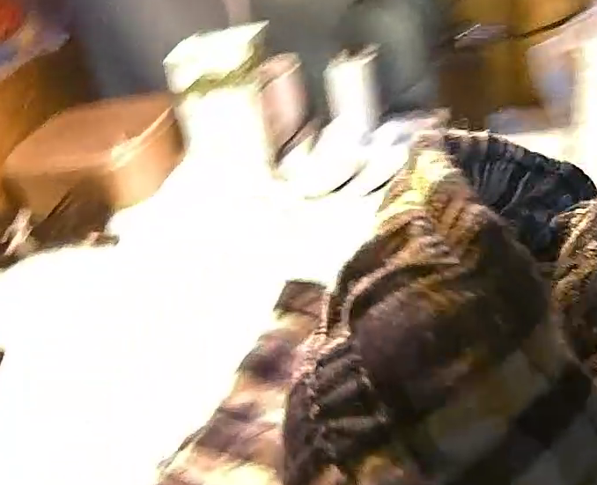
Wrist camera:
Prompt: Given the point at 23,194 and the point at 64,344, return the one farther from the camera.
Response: the point at 23,194

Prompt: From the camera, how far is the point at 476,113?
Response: 357 millimeters

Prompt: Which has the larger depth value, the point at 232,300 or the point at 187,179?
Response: the point at 187,179

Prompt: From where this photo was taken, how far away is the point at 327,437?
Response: 63 millimeters

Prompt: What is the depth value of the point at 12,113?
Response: 458 millimeters

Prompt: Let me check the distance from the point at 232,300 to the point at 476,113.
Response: 206 millimeters

